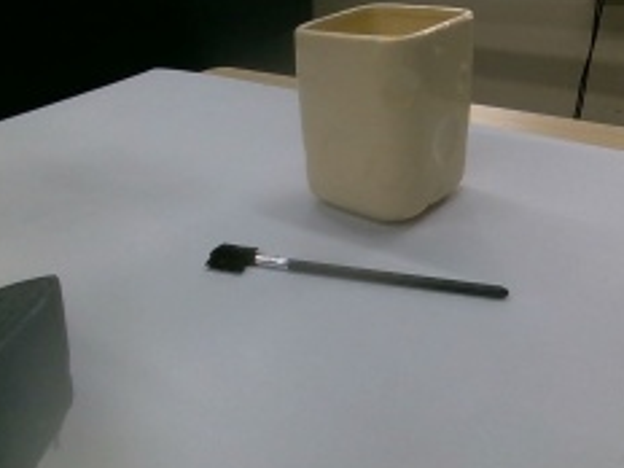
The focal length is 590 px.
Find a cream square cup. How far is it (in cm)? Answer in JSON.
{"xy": [385, 55], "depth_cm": 29.2}
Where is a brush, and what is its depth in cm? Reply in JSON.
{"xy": [229, 259], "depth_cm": 33.3}
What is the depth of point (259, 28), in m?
1.344
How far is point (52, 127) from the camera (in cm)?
57.4
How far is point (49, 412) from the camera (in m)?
0.082
